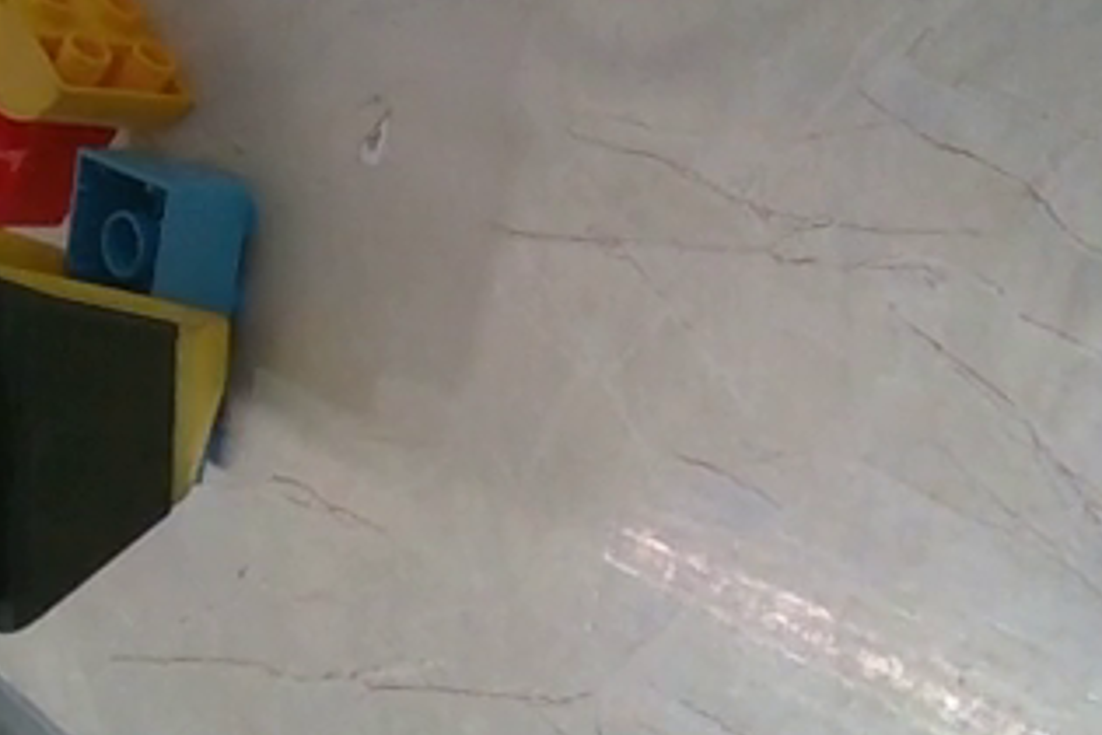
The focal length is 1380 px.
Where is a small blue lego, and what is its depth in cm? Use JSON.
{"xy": [159, 225], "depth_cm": 26.7}
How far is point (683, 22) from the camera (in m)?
0.209
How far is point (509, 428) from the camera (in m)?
0.238
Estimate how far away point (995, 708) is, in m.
0.186
